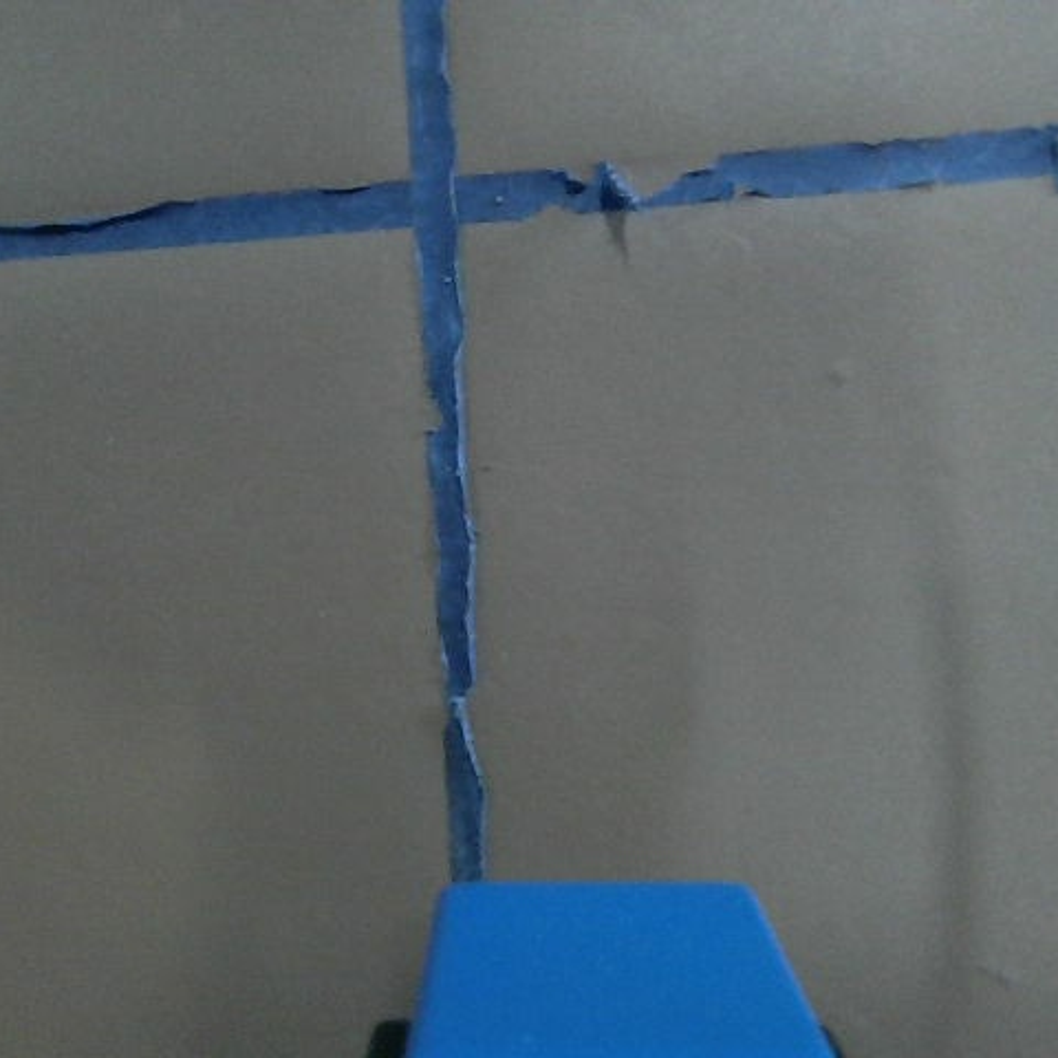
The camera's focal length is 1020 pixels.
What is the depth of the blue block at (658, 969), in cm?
13.2
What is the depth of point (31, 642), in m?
0.23
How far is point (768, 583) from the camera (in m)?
0.21
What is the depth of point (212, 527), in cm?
22.1
